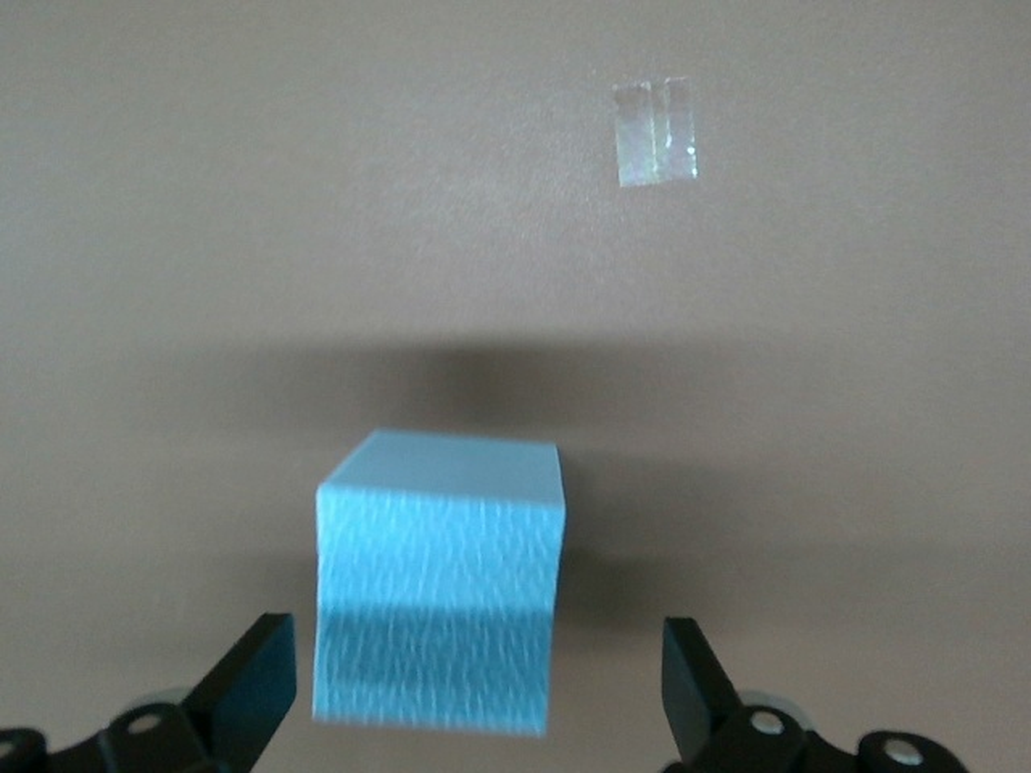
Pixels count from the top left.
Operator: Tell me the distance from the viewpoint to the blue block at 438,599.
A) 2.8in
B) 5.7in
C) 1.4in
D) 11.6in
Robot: B) 5.7in
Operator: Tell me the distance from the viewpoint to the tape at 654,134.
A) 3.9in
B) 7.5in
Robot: B) 7.5in
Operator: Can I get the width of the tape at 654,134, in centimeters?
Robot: 2.5cm
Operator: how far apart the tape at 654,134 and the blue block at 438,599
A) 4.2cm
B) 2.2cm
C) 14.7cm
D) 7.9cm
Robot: C) 14.7cm
